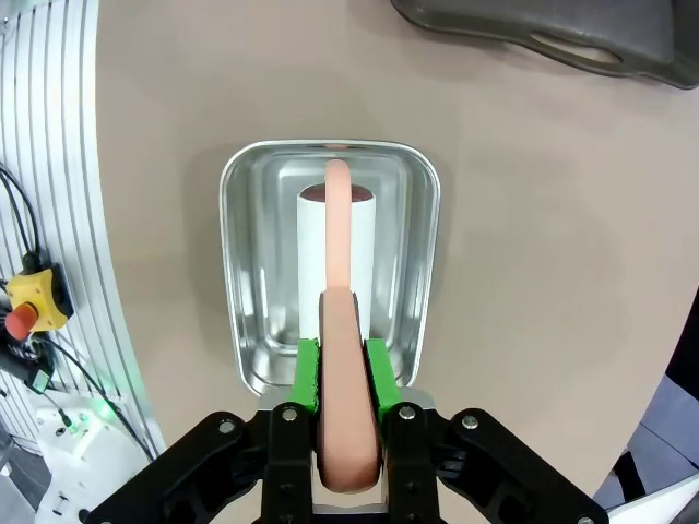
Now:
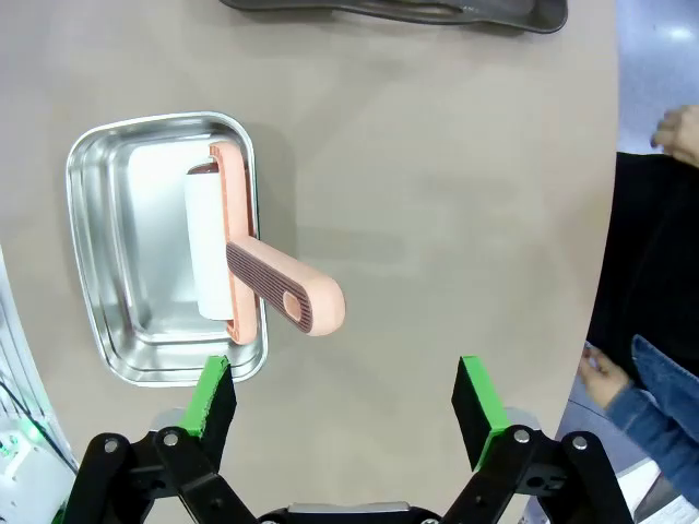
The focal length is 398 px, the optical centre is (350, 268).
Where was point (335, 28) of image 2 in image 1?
[505, 58]
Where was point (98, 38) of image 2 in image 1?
[243, 30]
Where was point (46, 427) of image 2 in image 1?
[121, 407]
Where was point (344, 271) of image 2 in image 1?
[484, 301]
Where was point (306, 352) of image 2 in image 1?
[433, 372]
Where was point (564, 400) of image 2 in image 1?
[636, 425]
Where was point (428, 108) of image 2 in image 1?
[581, 152]
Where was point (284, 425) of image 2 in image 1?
hidden
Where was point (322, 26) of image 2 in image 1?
[494, 55]
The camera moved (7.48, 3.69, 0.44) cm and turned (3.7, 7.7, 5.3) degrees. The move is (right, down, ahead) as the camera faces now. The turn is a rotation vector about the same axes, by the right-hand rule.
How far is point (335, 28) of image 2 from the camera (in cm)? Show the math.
In image 1: (505, 58)
Lens distortion: too large to triangulate
Estimated depth ≈ 25.8 cm
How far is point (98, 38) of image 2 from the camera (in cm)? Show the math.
In image 1: (243, 30)
Lens distortion: too large to triangulate
Estimated depth ≈ 22.2 cm
